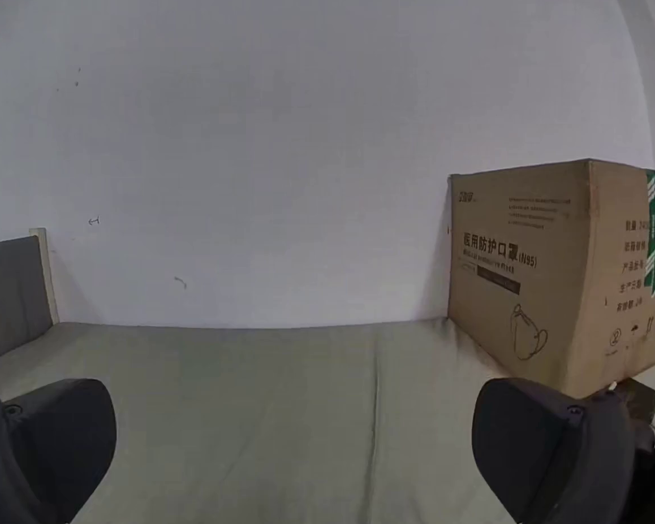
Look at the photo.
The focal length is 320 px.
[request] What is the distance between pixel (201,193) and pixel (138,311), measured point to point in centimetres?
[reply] 48.9
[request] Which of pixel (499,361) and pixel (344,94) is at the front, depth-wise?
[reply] pixel (499,361)
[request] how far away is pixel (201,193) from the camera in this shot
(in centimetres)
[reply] 95.3
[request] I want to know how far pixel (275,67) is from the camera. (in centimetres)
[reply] 89.3
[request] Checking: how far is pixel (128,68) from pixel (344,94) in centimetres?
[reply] 76.9
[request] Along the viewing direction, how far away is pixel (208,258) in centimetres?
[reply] 99.5
